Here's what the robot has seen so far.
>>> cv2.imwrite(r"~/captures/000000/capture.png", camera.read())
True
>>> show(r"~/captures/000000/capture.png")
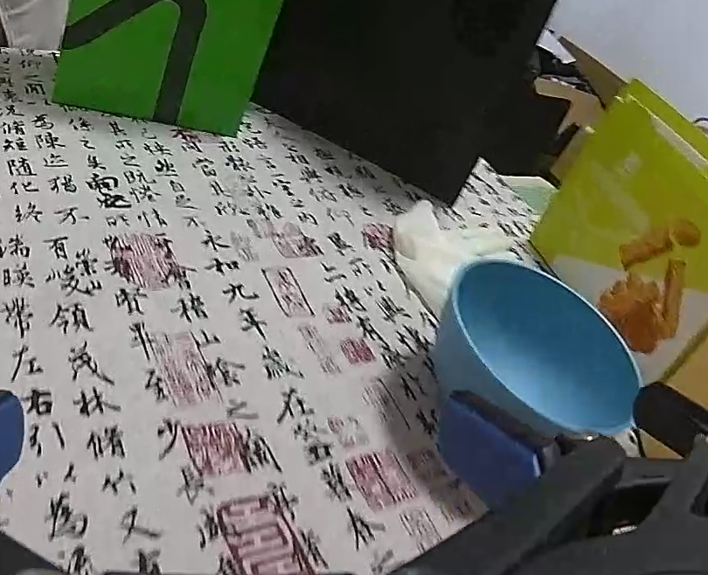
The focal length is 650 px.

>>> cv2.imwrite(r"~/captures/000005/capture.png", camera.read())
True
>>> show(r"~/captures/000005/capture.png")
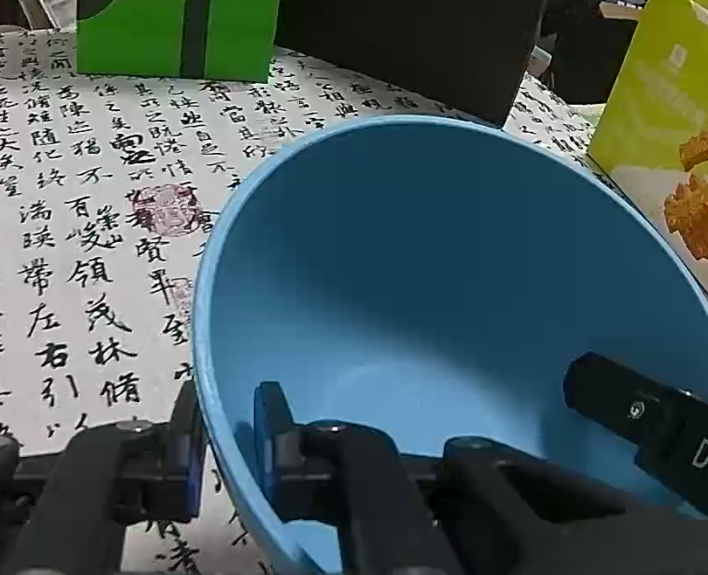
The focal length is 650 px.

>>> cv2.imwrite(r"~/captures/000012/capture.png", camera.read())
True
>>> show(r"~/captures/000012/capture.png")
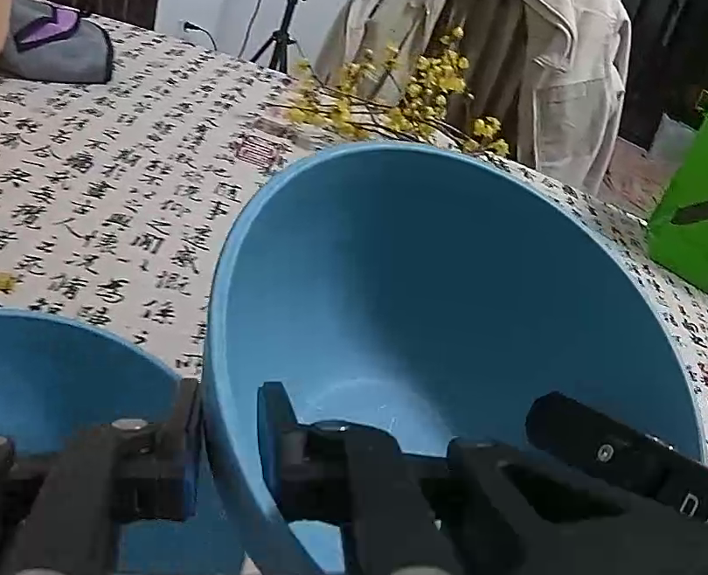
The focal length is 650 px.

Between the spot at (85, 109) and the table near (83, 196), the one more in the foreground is the table near (83, 196).
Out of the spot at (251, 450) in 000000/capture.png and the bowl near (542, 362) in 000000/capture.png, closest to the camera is the spot at (251, 450) in 000000/capture.png.
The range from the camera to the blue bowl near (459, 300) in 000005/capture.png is 8.6 inches.
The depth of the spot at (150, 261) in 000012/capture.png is 16.7 inches.
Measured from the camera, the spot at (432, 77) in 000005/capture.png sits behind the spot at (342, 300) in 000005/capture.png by 15.6 inches.
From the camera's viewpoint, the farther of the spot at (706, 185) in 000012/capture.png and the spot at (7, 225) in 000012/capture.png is the spot at (706, 185) in 000012/capture.png.
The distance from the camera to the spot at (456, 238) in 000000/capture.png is 22.6 inches.
